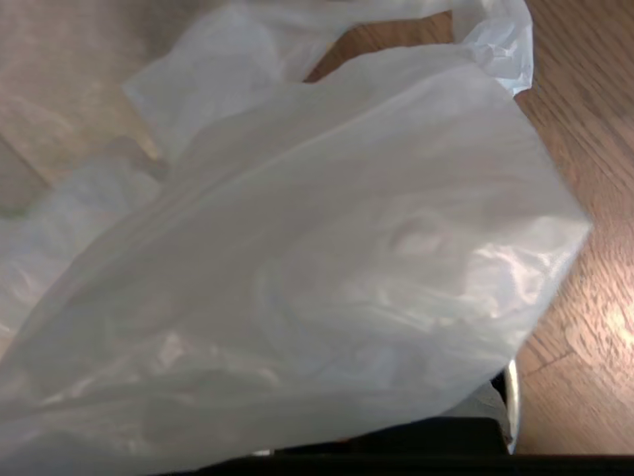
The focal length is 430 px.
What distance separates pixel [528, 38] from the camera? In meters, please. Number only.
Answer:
0.377
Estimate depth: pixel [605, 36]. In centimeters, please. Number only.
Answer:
36.2
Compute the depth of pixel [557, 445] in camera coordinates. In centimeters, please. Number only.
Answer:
52.5
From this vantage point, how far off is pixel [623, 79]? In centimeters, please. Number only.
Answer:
36.6
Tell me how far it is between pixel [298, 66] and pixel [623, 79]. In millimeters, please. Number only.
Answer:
303
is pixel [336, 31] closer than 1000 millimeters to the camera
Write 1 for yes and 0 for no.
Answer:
1
